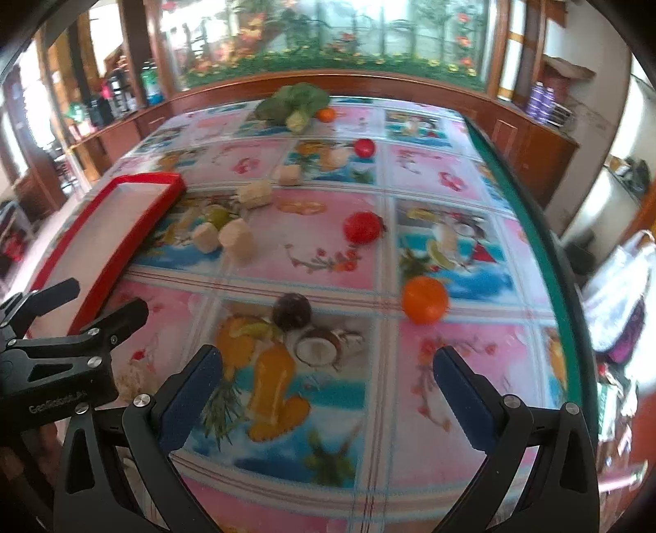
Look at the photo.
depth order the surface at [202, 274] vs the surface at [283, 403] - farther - the surface at [202, 274]
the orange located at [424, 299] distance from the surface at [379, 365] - 2.2 inches
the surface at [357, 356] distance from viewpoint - 6.6 inches
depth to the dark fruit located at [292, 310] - 6.7 inches
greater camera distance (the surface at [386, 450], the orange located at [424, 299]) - the orange located at [424, 299]
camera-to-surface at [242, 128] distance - 16.4 inches
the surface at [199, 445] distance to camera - 4.9 inches
